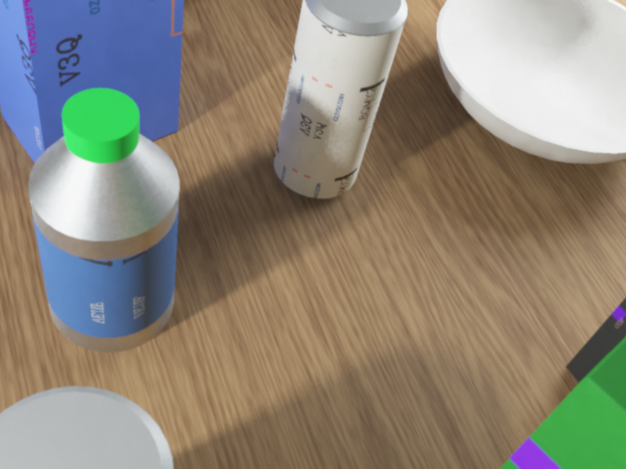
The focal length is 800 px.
the depth at the bowl seen at (x=564, y=76)? -> 23.7 inches
Which of these is closer to the viewer: the can seen at (x=334, y=91) or the bottle seen at (x=106, y=225)? -> the bottle
which of the surface at (x=71, y=285) and the surface at (x=387, y=191) does the camera see from farther away -> the surface at (x=387, y=191)
What's the camera depth reading for the surface at (x=565, y=84)? -> 23.5 inches
distance camera the surface at (x=510, y=140) -> 20.1 inches
What's the distance from my viewpoint to the surface at (x=594, y=362)? -> 16.9 inches
Give the depth of the surface at (x=313, y=282) relative to the camera. -> 18.0 inches
i need the depth for the surface at (x=531, y=1) -> 23.8 inches
